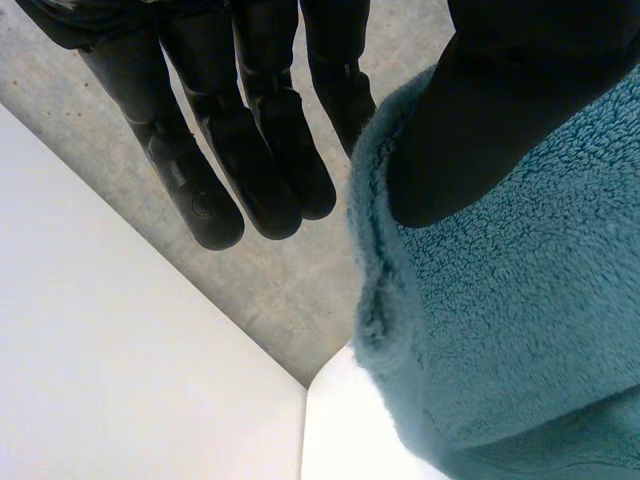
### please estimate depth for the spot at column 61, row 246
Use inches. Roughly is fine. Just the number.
18

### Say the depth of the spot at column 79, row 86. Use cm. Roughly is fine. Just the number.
58

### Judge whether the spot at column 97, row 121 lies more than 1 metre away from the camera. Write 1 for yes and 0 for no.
0

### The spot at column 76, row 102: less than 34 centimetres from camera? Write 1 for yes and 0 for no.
0

